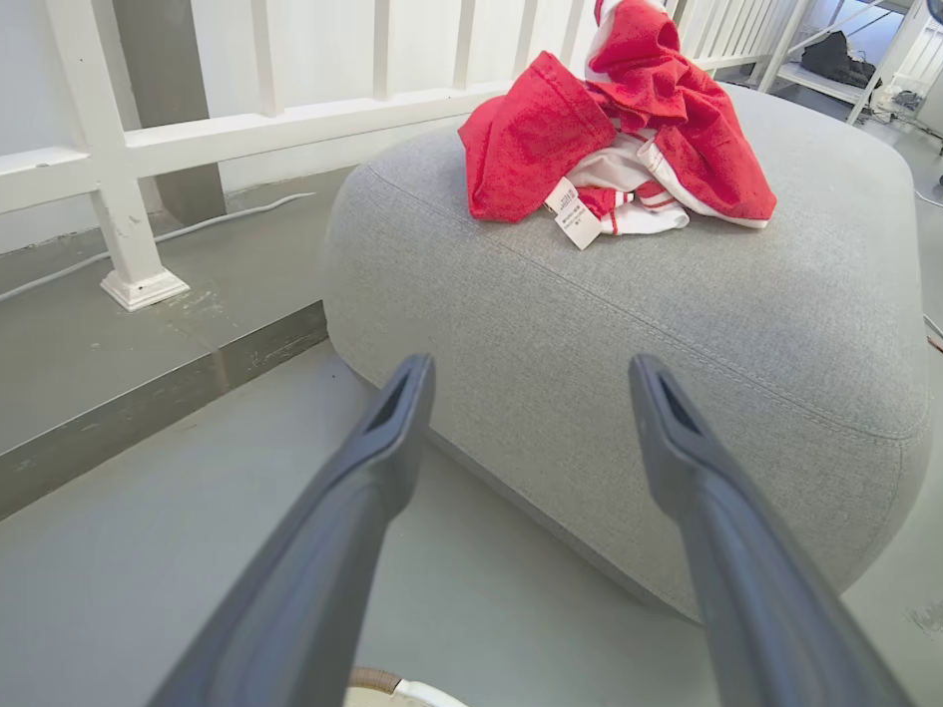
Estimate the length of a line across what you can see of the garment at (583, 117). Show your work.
Real span ≈ 21.2 cm
Endpoints: (464, 124), (733, 110)
Span in the image = sqrt((733 - 464)^2 + (124 - 110)^2) = 269 px
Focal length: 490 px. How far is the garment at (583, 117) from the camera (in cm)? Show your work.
Distance = focal length * real span / span in the image = 490 * 21.2 / 269 = 38.6 cm
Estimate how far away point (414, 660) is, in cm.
42.9
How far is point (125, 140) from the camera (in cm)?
51.1
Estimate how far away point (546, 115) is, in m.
0.35
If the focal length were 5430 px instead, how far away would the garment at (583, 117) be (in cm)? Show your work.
Distance = focal length * real span / span in the image = 5430 * 21.2 / 269 = 427.9 cm
